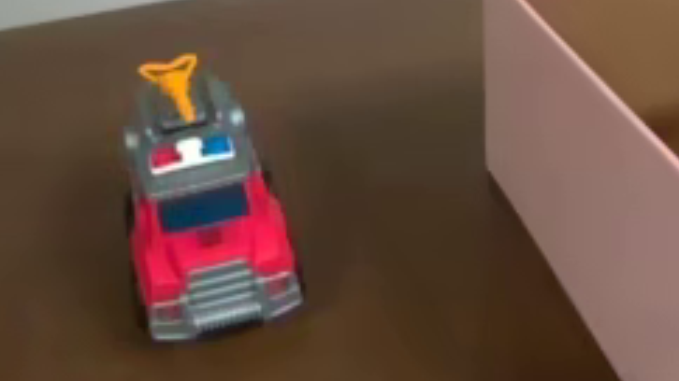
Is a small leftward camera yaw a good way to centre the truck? yes
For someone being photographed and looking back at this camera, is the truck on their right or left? right
